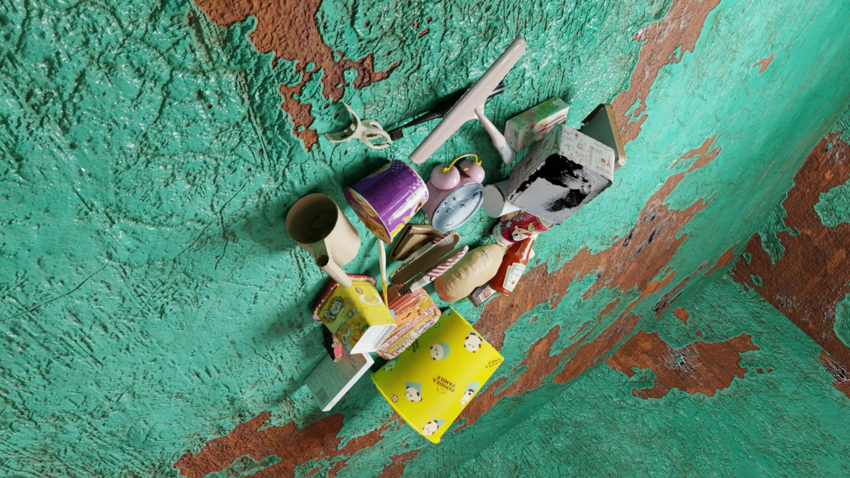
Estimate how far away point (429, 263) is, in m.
1.131
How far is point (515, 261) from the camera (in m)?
1.393
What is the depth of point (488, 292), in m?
1.472
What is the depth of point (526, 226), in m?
1.272
